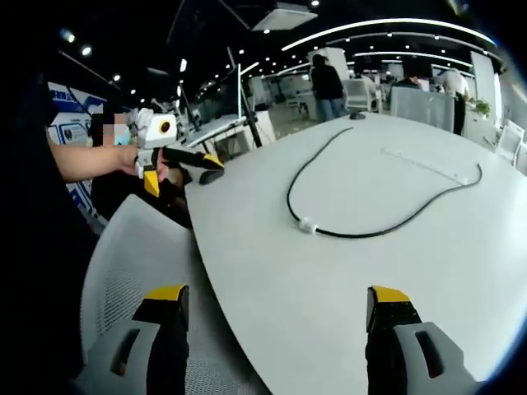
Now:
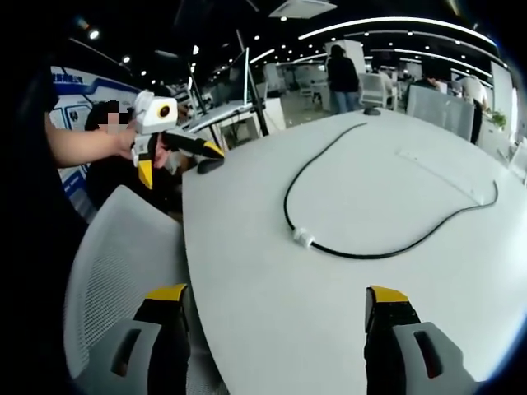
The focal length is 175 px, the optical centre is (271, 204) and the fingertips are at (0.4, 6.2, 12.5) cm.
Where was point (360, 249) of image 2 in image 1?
[357, 229]
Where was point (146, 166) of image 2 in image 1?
[152, 176]
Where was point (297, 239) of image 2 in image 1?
[303, 228]
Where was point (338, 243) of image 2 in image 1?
[339, 227]
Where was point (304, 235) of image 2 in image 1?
[308, 223]
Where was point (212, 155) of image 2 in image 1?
[212, 167]
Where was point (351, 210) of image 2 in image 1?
[346, 200]
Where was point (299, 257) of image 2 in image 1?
[305, 243]
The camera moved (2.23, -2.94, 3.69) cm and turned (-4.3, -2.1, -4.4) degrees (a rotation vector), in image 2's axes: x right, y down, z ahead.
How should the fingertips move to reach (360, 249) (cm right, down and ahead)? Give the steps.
Same point in image 1: (357, 229)
Lens distortion: significant, but it mostly cancels in the depth
With the camera's turn undone = (357, 229) rotated by (4.3, 2.1, 4.4) degrees = (363, 223)
Disparity in y = 223 - 249 = -26 px
Pixels from centre = 223 - 204 = 19 px
Depth = (focal length * move down - pixels from centre * move ahead) / disparity = (175 * (-2.94) - 19 * 3.69) / (-26) = (-514.5 - 70.11) / (-26) = -584.61 / (-26) = 22.5 cm
Right of the camera ~ 12.9 cm
Down from the camera ~ 6.6 cm
From the fingertips = (right, down, depth) - fingertips = (12.9, 6.6, 22.5) - (0.4, 6.2, 12.5) = (12.5, 0.4, 10.0) cm
Between the fingers? no
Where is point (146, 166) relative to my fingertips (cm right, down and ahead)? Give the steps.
Same point in image 1: (152, 176)
Lens distortion: too large to triangulate
Depth ~ 22.9 cm
Right of the camera ~ -20.4 cm
Down from the camera ~ -6.2 cm
From the fingertips = (right, down, depth) - fingertips = (-20.4, -6.2, 22.9) - (0.4, 6.2, 12.5) = (-20.8, -12.4, 10.4) cm
Between the fingers? no
